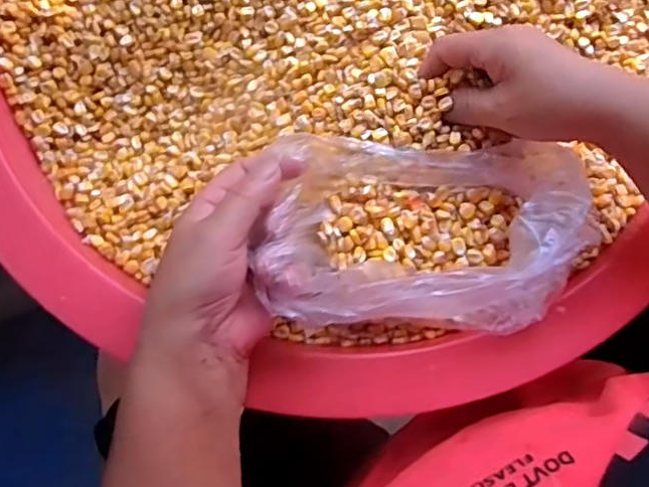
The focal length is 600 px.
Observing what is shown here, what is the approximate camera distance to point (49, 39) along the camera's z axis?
1.419 feet

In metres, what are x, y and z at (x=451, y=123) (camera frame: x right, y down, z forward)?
(0.085, -0.082, 0.384)

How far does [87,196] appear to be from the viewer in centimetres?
42.8

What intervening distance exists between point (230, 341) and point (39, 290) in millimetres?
127

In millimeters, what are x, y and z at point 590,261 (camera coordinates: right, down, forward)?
(178, 9, 395)

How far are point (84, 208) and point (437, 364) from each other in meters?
0.26

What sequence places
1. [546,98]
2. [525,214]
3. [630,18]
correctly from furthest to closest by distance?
1. [630,18]
2. [525,214]
3. [546,98]

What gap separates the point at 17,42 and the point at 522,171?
14.49 inches

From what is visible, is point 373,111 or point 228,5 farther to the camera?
point 228,5

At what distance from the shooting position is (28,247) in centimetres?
38.7

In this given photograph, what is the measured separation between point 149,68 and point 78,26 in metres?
0.06

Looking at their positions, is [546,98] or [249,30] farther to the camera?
[249,30]

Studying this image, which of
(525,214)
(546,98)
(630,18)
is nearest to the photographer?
(546,98)

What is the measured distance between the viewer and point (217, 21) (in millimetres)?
435

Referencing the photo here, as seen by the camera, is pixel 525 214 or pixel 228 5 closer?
pixel 525 214

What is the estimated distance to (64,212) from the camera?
0.42 m

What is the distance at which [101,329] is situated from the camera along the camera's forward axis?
0.38m

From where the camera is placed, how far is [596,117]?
317 millimetres

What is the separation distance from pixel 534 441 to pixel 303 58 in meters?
0.28

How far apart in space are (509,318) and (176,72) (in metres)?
0.29

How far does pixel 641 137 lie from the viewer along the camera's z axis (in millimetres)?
311

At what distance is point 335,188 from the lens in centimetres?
39.7

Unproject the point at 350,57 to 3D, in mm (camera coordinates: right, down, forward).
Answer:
(19, -133, 407)
